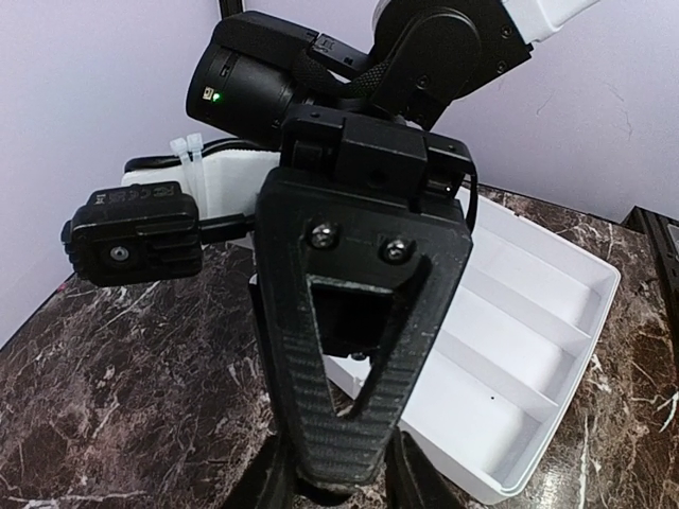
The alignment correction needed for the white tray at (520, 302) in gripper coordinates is 17 centimeters to the right and 8 centimeters down.
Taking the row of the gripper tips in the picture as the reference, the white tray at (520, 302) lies above it.
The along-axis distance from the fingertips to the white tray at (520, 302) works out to 20 centimeters.
